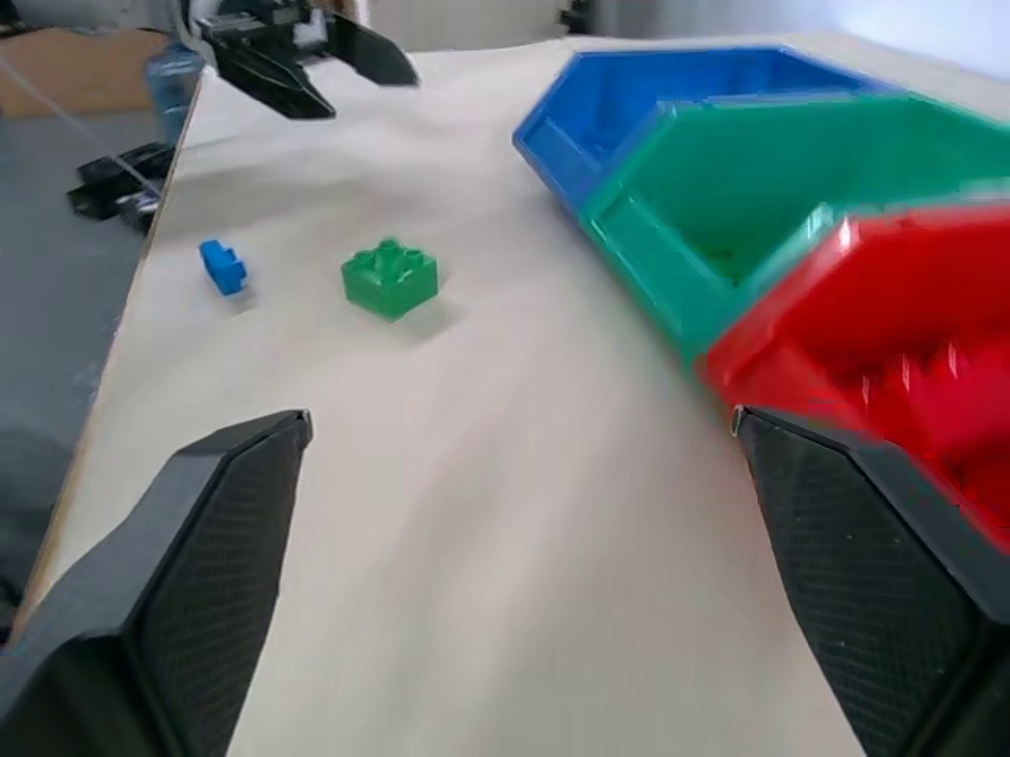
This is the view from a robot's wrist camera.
Question: If the robot shifts sideways to the camera's right, does it go away from or toward the small blue block seen at <223, 264>?
Answer: Away from.

Question: If a person looks straight into the lens, is the small blue block seen at <223, 264> on their right side relative to the small green block seen at <390, 276>?
Answer: Yes.

